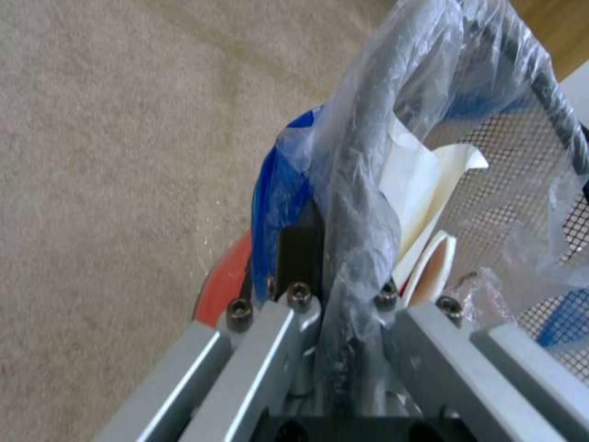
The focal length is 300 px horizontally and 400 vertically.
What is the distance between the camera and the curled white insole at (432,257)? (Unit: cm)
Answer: Around 19.3 cm.
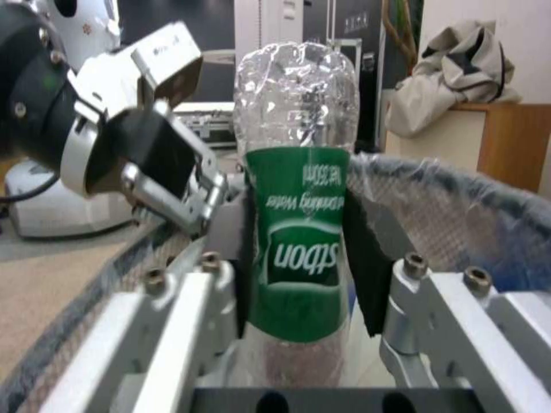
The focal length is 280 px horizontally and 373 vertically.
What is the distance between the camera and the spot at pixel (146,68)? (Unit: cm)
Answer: Around 20.4 cm.
